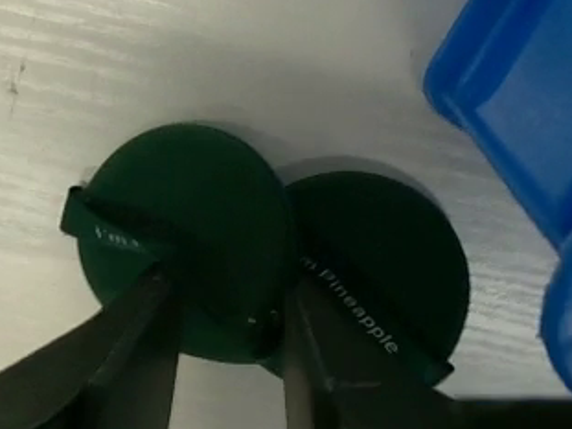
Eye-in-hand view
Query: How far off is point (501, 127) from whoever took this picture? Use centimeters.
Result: 10.2 cm.
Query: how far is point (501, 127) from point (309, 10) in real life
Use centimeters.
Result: 4.7 cm.
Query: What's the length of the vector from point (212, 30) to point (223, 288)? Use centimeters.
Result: 4.8 cm.
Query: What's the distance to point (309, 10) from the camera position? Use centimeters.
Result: 13.2 cm.
